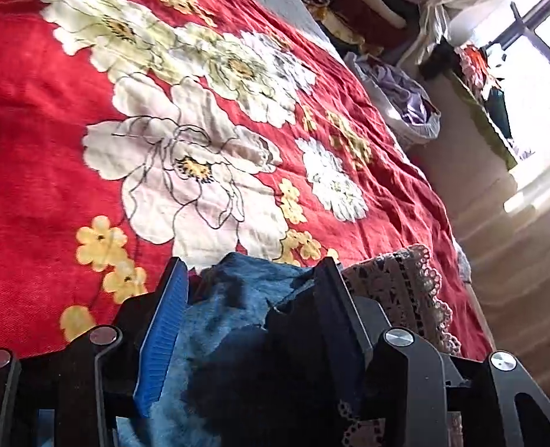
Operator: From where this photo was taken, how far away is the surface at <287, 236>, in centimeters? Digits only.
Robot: 28
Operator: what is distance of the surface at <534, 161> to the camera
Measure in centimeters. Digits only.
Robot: 130
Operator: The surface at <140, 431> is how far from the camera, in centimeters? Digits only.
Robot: 12
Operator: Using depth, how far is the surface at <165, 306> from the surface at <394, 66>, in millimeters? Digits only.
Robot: 2051
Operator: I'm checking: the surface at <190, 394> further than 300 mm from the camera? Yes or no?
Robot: No.
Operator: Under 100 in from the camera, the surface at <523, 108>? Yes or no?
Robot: Yes.
